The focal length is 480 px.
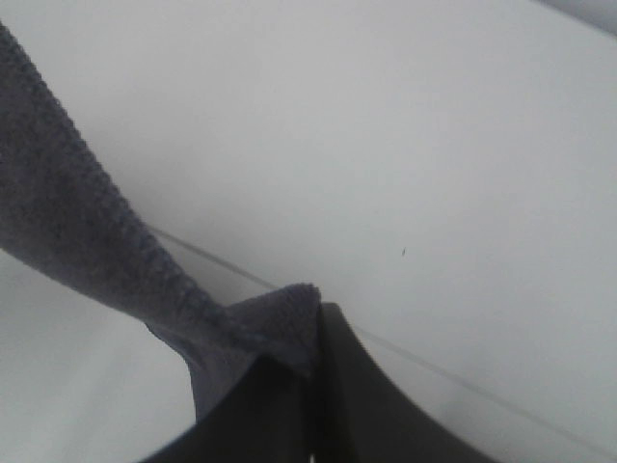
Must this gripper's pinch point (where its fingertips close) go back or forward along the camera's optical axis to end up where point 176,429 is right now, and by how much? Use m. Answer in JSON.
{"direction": "forward", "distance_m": 0.273}

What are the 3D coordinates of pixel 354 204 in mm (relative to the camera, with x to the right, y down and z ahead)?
(50, -11, 529)

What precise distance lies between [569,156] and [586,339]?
0.24 meters

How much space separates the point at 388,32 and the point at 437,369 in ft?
1.49

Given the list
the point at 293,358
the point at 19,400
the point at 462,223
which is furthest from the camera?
the point at 462,223

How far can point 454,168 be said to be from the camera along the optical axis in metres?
0.57

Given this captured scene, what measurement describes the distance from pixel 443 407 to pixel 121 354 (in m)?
0.29

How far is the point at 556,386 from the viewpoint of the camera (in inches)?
18.22

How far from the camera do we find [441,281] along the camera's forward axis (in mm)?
499

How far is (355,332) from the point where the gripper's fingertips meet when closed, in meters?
0.35

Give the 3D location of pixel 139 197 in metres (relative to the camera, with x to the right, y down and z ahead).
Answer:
(-0.173, -0.018, 0.494)

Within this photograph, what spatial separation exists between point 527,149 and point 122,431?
539mm

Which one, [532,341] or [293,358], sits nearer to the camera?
[293,358]

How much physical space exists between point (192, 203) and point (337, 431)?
0.45 metres

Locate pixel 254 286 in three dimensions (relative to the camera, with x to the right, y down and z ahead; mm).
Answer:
(-53, 70, 465)

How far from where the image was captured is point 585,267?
536mm

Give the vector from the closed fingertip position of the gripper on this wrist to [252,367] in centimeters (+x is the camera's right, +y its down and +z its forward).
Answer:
(-1.0, -0.4, -3.3)

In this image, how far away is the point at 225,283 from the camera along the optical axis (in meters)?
0.46

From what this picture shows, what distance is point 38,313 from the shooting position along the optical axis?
1.384ft

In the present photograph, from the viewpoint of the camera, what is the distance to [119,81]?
0.56m

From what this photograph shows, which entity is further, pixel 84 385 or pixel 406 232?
pixel 406 232

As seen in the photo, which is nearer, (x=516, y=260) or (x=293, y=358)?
(x=293, y=358)

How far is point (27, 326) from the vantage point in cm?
41.5

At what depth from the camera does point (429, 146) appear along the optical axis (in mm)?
586

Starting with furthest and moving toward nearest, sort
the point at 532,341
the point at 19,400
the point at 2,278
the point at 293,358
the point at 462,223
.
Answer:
the point at 462,223, the point at 532,341, the point at 2,278, the point at 19,400, the point at 293,358

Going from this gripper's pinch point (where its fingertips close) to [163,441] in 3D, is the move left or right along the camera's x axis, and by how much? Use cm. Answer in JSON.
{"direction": "left", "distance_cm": 11.6}

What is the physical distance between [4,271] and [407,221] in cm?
39.4
